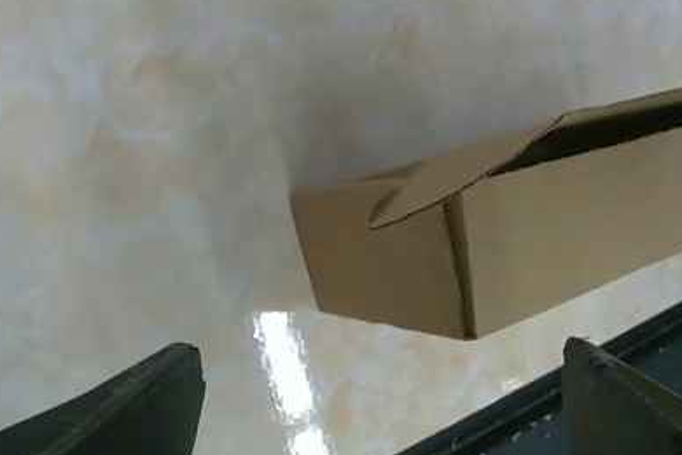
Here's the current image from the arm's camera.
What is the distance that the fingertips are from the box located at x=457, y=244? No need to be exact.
Distance is 6 centimetres.
